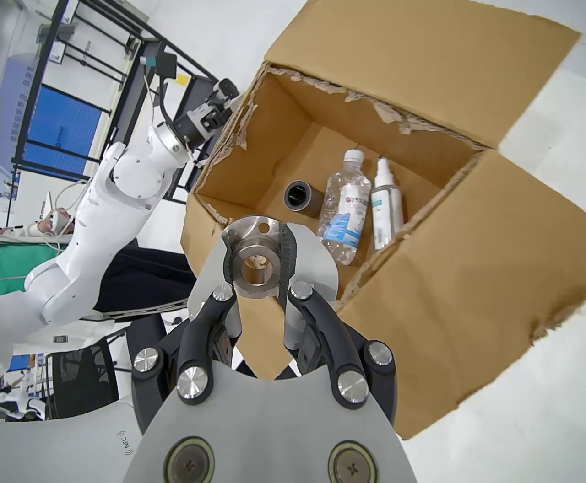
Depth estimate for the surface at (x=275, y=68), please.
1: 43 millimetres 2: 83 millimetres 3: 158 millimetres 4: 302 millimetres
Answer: 4
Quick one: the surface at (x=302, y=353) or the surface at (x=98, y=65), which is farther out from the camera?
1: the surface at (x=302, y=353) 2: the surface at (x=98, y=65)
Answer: 2
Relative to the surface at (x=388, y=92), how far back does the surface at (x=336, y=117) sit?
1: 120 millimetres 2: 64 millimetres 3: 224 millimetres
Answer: 1
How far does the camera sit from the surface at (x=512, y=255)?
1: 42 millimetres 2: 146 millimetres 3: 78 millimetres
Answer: 2
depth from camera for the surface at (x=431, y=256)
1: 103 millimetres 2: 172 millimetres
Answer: 2
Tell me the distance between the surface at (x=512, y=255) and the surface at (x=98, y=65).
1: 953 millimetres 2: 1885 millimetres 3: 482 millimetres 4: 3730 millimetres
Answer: 4
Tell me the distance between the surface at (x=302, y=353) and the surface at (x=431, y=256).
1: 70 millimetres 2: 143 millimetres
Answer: 2
